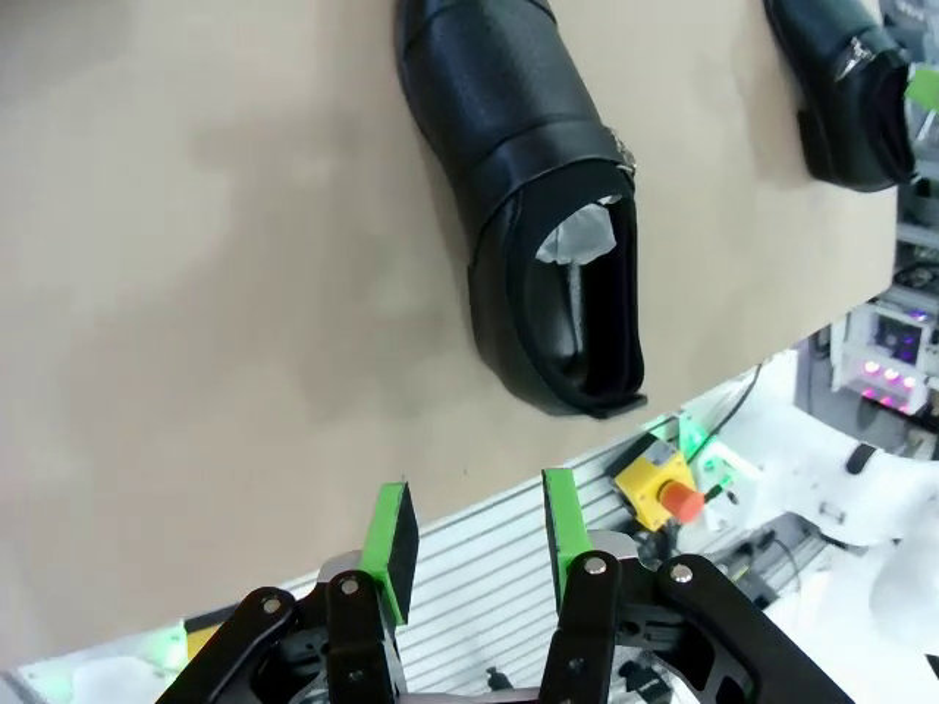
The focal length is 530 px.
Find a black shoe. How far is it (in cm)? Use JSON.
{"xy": [496, 96], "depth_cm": 21.0}
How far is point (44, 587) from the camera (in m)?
0.237
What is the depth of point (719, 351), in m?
0.405
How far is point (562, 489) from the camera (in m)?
0.128
